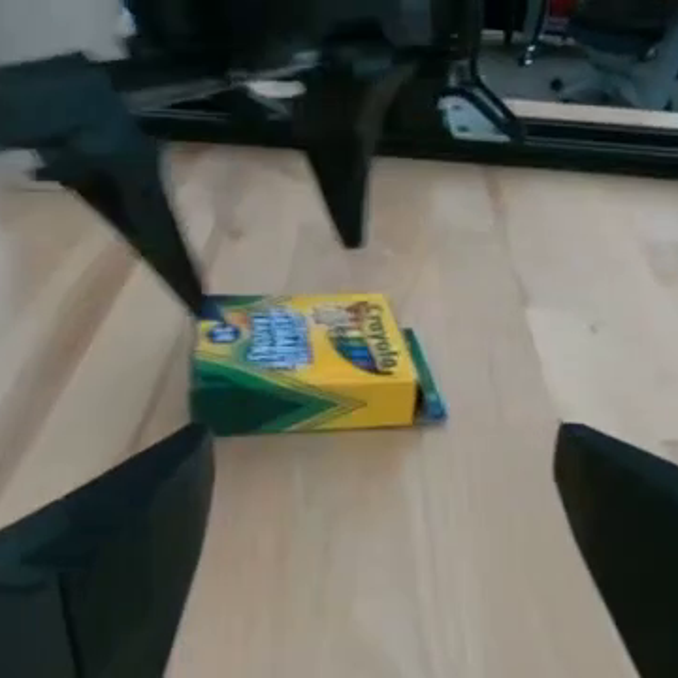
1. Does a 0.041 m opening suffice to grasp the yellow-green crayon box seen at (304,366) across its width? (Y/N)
N
